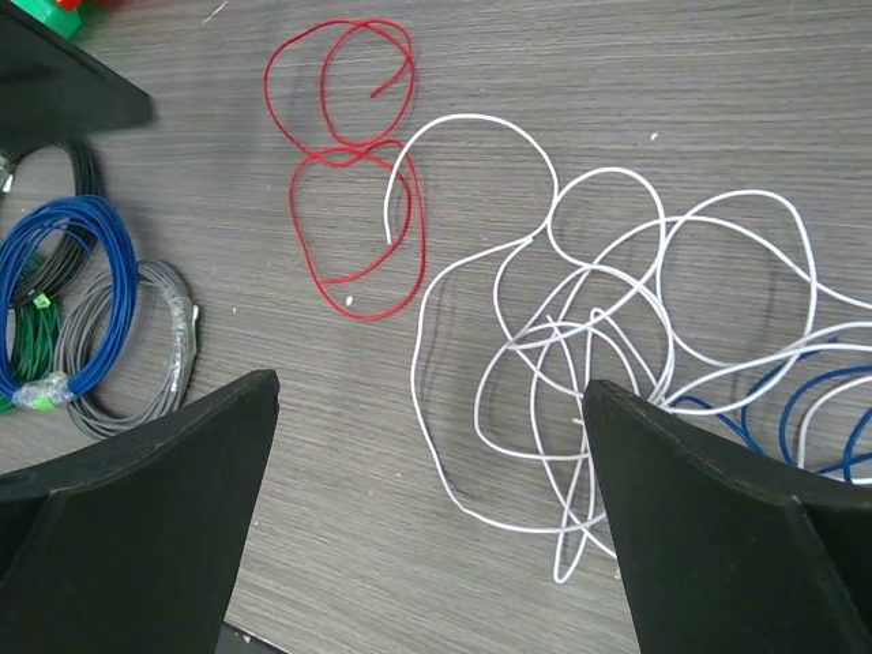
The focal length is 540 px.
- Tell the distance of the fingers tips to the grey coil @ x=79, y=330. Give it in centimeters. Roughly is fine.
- 32 cm.
